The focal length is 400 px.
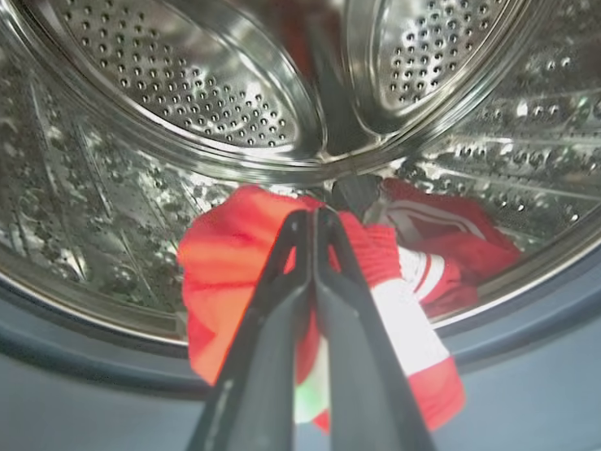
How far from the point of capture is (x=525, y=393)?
21.0 cm

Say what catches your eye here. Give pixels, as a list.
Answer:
- red garment [223,257]

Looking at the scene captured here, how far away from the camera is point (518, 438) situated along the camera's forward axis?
0.659ft

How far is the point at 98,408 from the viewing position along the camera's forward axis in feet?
0.616

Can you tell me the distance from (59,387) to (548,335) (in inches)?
9.58

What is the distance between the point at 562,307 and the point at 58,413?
0.832ft

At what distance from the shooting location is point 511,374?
0.220m

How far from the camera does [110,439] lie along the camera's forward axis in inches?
7.23

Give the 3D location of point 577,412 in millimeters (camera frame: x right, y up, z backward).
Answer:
(133, -90, -190)

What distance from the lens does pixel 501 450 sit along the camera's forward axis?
202mm

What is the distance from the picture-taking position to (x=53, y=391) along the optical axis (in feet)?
0.579

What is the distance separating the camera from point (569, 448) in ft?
0.609

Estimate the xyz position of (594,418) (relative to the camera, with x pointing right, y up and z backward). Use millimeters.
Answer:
(137, -91, -183)
